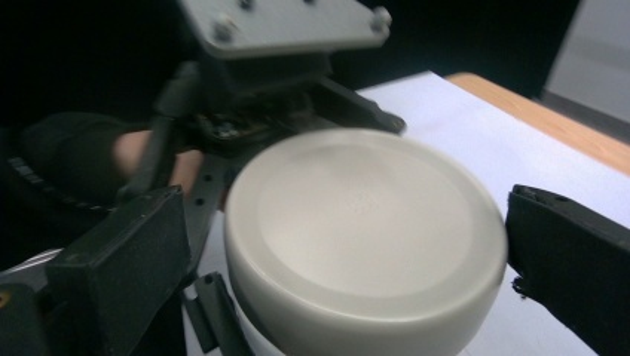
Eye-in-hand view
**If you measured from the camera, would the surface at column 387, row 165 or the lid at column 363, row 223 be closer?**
The lid at column 363, row 223.

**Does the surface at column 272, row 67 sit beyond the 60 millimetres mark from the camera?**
Yes.

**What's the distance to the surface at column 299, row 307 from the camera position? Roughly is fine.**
The depth is 8 centimetres.

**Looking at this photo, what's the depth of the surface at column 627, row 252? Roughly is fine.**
It's roughly 6 centimetres from the lens.

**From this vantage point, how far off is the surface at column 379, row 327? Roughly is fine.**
I'd say 7 centimetres.

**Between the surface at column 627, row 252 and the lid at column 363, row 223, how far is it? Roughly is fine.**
Best guess: 6 centimetres.

